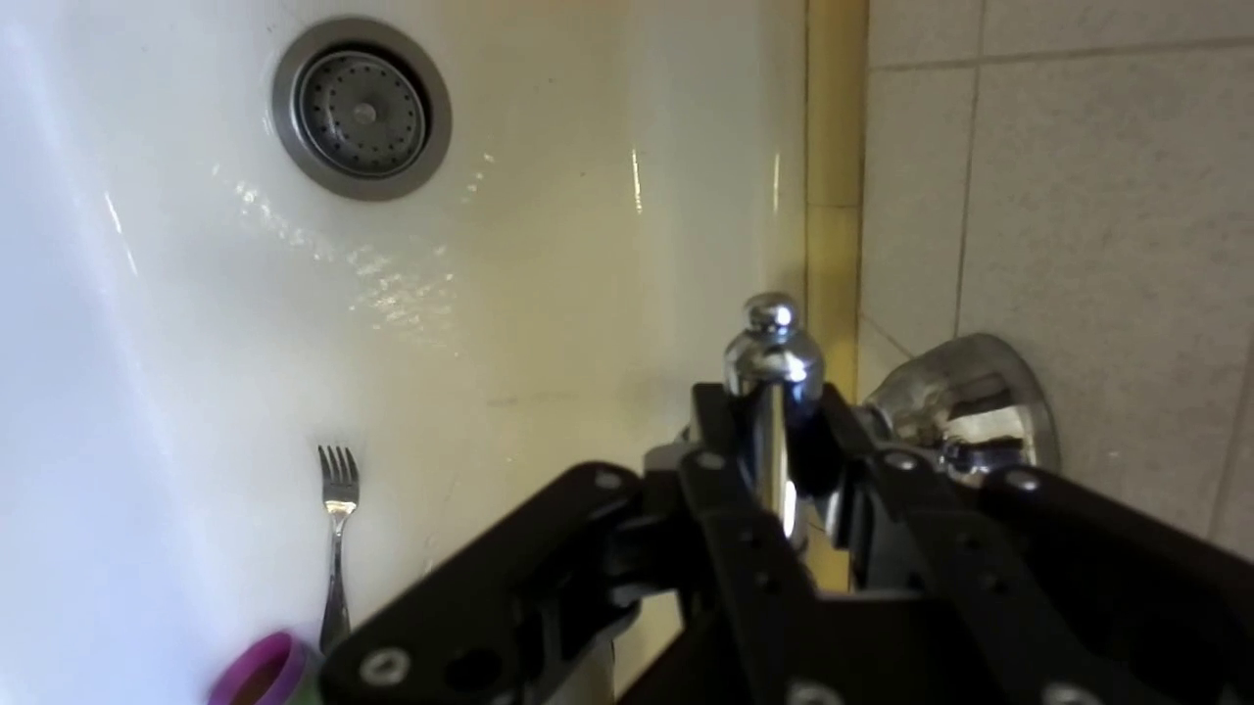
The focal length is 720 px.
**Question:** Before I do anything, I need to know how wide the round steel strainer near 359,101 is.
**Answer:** 80 mm

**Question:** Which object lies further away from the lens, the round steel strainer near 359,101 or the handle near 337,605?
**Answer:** the handle

